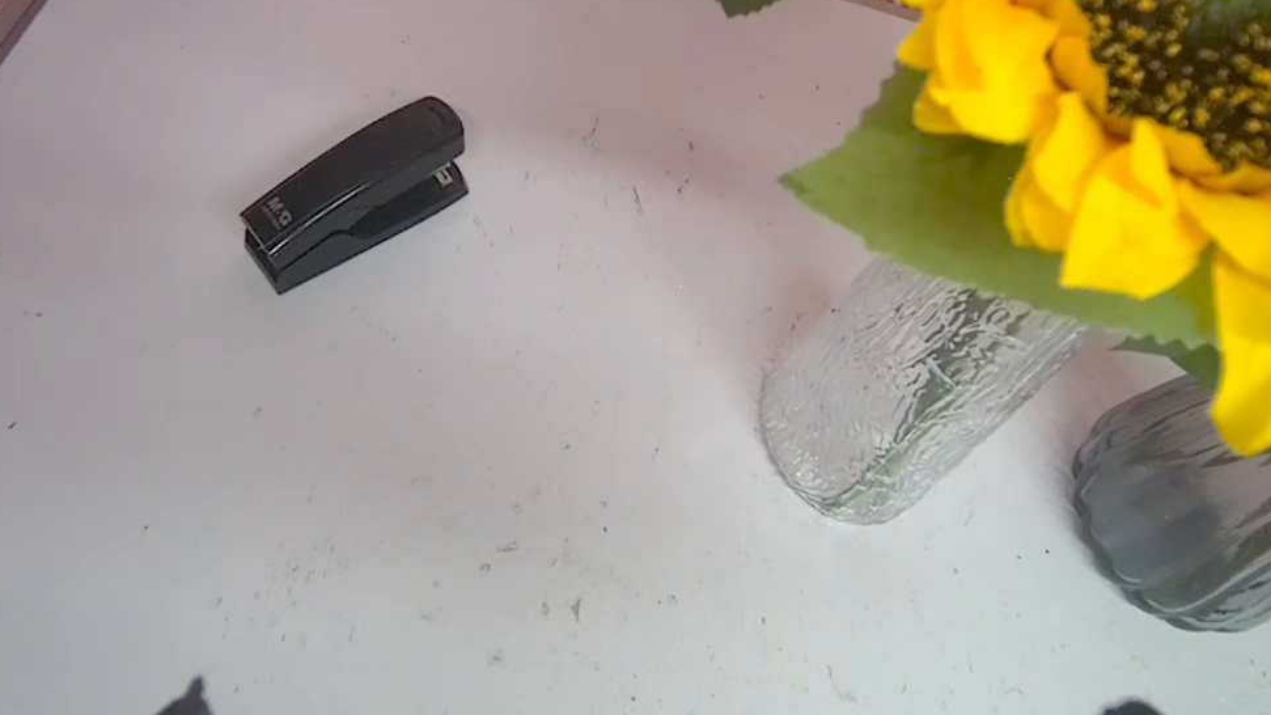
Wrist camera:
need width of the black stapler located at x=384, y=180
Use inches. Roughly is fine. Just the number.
2

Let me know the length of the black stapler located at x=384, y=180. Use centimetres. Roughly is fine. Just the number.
10

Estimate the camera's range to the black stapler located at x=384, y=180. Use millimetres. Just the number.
383

